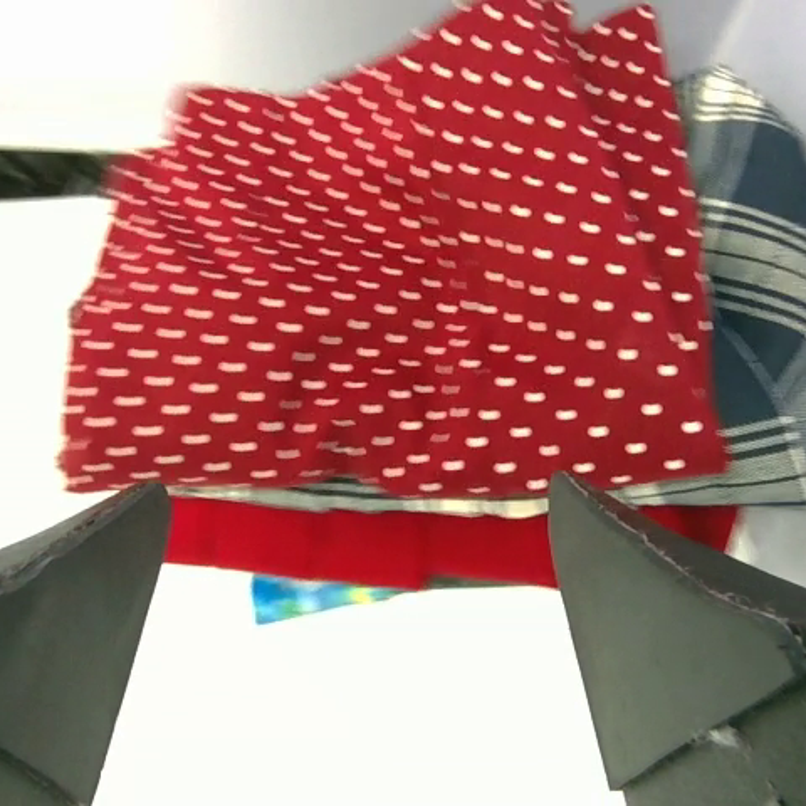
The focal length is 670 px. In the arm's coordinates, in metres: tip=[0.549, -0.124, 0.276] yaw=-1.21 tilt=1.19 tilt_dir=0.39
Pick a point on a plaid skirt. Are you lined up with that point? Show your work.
Plaid skirt: pixel (779, 252)
Where the gripper would land if lowered vertically: (401, 556)
Offset right in the image ~ 0.141 m
Offset up in the image ~ 0.094 m
Image right, in the arm's axes = (cos(yaw), sin(yaw)) = (cos(-1.21), sin(-1.21)) = (0.353, -0.936)
Image up, in the arm's axes = (-sin(yaw), cos(yaw)) = (0.936, 0.353)
Move = offset right * image right + offset up * image up = 0.141 * (0.353, -0.936) + 0.094 * (0.936, 0.353) = (0.138, -0.099) m
Goal = tip + move = (0.549, -0.124) + (0.138, -0.099) = (0.687, -0.223) m
Distance to move = sqrt(0.138**2 + (-0.099)**2) = 0.170 m
Lined up (within 0.02 m)? 0.170 >= 0.02, so no
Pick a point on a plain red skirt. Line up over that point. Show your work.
Plain red skirt: pixel (343, 546)
Where the gripper would land if lowered vertically: (401, 556)
Offset right in the image ~ -0.027 m
Offset up in the image ~ 0.006 m
Image right, in the arm's axes = (cos(yaw), sin(yaw)) = (cos(-1.21), sin(-1.21)) = (0.353, -0.936)
Image up, in the arm's axes = (-sin(yaw), cos(yaw)) = (0.936, 0.353)
Move = offset right * image right + offset up * image up = -0.027 * (0.353, -0.936) + 0.006 * (0.936, 0.353) = (-0.004, 0.027) m
Goal = tip + move = (0.549, -0.124) + (-0.004, 0.027) = (0.545, -0.097) m
Distance to move = sqrt((-0.004)**2 + 0.027**2) = 0.027 m
Lined up before moving (within 0.02 m)? 0.027 >= 0.02, so no
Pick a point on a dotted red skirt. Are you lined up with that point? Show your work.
Dotted red skirt: pixel (393, 286)
Where the gripper would land if lowered vertically: (401, 556)
Offset right in the image ~ 0.004 m
Offset up in the image ~ 0.093 m
Image right, in the arm's axes = (cos(yaw), sin(yaw)) = (cos(-1.21), sin(-1.21)) = (0.353, -0.936)
Image up, in the arm's axes = (-sin(yaw), cos(yaw)) = (0.936, 0.353)
Move = offset right * image right + offset up * image up = 0.004 * (0.353, -0.936) + 0.093 * (0.936, 0.353) = (0.088, 0.029) m
Goal = tip + move = (0.549, -0.124) + (0.088, 0.029) = (0.637, -0.095) m
Distance to move = sqrt(0.088**2 + 0.029**2) = 0.093 m
Lined up (within 0.02 m)? 0.093 >= 0.02, so no
